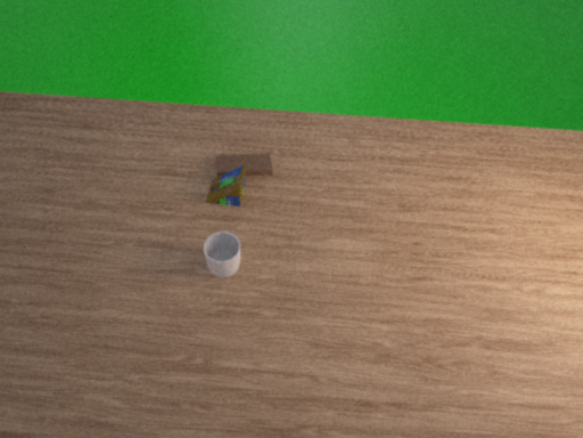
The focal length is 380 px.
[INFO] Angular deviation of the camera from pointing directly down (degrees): 39
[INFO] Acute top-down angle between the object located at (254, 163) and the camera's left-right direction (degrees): 8
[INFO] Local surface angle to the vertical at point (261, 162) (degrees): 90
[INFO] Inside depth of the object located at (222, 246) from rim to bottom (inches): 2.2
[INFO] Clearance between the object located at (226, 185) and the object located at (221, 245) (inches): 4.6
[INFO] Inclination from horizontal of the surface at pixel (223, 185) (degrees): 37
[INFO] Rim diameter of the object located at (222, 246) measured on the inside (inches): 2.5
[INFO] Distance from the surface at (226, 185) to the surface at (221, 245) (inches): 6.0
